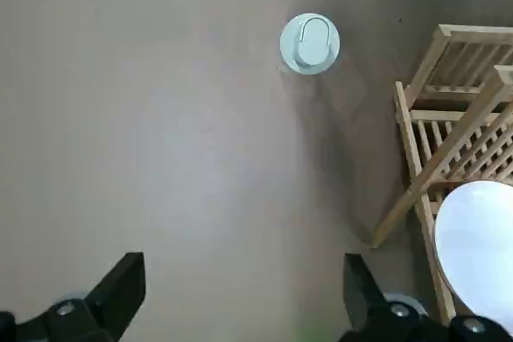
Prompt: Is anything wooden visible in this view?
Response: Yes, there is a slatted wooden piece in view.

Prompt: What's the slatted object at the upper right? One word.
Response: Rack

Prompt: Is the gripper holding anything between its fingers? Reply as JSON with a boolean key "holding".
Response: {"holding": false}

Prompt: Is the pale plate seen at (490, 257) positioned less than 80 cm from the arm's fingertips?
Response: yep

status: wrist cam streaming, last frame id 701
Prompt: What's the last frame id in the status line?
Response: Frame id 701

